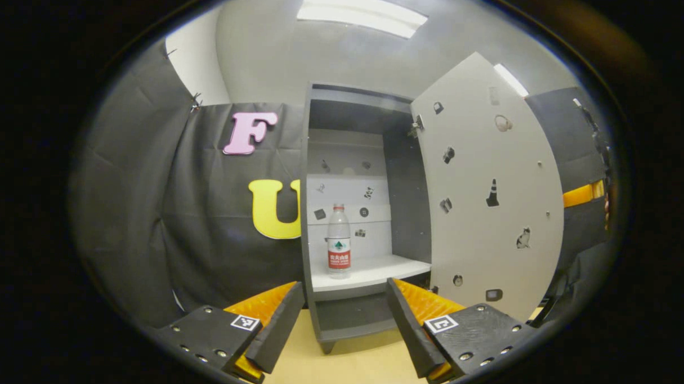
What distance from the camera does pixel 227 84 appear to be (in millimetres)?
1717

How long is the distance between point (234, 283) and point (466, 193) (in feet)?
3.326

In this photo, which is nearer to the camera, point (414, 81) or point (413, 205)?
point (413, 205)

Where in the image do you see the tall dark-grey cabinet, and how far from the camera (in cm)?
(319, 213), 71.9 cm

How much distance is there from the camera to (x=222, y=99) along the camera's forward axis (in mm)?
1803

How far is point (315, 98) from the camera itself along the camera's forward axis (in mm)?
518

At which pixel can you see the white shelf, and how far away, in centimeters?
(370, 271), 52.7 centimeters

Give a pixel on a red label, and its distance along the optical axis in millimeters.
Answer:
(339, 260), 462 millimeters

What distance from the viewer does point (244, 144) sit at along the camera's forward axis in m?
0.897

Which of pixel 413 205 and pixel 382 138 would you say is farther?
pixel 382 138

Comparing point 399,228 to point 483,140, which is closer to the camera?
point 483,140

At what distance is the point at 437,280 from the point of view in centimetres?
43.2

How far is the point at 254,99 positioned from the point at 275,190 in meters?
2.294

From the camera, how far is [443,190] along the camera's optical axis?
458 mm

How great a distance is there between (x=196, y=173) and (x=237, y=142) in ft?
1.039

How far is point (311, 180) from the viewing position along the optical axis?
0.749 m

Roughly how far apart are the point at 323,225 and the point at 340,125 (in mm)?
502

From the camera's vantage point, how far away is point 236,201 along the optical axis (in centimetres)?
77.7

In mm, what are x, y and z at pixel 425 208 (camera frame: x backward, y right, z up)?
(-547, 276, -61)

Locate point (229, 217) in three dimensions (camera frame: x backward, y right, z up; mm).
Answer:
(-743, -544, -137)
